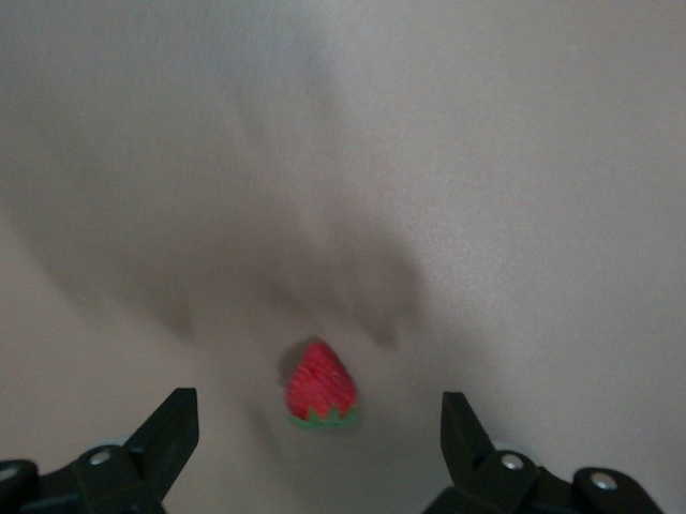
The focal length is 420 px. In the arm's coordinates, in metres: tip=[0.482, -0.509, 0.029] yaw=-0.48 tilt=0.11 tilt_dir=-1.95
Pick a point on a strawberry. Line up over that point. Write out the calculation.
Strawberry: pixel (319, 391)
Going straight down, the gripper lands at: (322, 390)
Error right in the image ~ -0.002 m
Error up in the image ~ -0.001 m
Image right, in the arm's axes = (cos(yaw), sin(yaw)) = (cos(-0.48), sin(-0.48)) = (0.887, -0.462)
Image up, in the arm's axes = (-sin(yaw), cos(yaw)) = (0.462, 0.887)
Move = error right * image right + error up * image up = -0.002 * (0.887, -0.462) + (-0.001) * (0.462, 0.887) = (-0.002, 0.000) m
New position = tip + move = (0.482, -0.509) + (-0.002, 0.000) = (0.480, -0.509) m
Distance to move = sqrt((-0.002)**2 + 0.000**2) = 0.002 m
Lined up already (within 0.02 m)? 0.002 < 0.02, so yes
